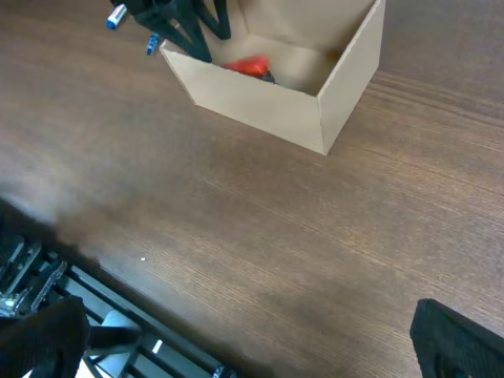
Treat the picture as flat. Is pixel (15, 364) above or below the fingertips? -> below
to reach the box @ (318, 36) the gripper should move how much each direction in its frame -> 0.080 m right, 0.068 m up and 0.383 m forward
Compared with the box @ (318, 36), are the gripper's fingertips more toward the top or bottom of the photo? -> bottom
